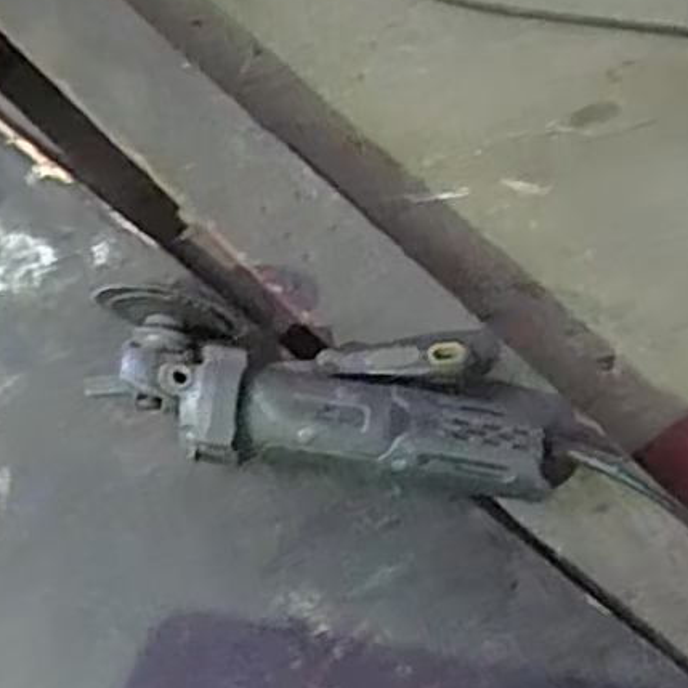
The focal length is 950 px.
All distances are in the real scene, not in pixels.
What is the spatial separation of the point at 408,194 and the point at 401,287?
0.20 metres

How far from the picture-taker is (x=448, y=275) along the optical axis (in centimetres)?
83.3

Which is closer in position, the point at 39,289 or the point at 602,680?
the point at 602,680

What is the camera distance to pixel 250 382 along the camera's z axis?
0.56 metres

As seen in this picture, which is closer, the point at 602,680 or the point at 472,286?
the point at 602,680

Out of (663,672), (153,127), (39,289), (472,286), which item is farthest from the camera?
(472,286)

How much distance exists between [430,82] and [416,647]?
0.53m

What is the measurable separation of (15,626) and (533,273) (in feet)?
1.67

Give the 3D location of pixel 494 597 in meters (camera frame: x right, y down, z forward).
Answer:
(0.093, 0.155, 0.581)

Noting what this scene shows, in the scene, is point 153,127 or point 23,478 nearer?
point 23,478

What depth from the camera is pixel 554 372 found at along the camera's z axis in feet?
2.58

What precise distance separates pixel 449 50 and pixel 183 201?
1.048ft

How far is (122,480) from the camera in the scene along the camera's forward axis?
60.0 centimetres

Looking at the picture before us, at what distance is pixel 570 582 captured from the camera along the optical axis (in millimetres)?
589

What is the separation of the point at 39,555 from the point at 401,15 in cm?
60.6

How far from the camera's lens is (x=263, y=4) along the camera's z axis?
95.6 centimetres

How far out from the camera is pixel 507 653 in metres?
0.57

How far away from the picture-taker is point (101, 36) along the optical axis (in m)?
0.76

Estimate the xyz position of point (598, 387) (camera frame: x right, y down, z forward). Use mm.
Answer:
(207, 35, 779)

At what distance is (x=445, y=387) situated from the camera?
0.62m

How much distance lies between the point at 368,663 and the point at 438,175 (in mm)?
471

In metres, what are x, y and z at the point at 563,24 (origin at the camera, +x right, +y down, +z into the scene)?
(0.210, -0.305, 0.937)

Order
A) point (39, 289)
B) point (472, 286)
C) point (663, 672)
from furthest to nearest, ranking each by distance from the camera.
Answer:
point (472, 286) > point (39, 289) > point (663, 672)
